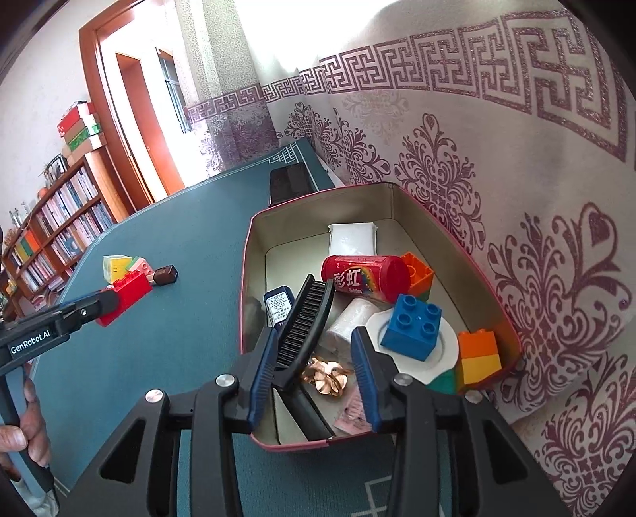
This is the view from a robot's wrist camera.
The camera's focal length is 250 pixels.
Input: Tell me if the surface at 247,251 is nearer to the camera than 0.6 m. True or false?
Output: True.
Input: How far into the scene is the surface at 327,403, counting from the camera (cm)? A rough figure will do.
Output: 17 cm.
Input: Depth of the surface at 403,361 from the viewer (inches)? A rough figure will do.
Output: 5 in.
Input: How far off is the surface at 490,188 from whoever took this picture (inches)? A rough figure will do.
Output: 5 in.
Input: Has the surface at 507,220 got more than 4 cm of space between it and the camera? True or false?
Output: True.
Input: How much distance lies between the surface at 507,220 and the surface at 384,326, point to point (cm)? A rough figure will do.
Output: 11 cm.
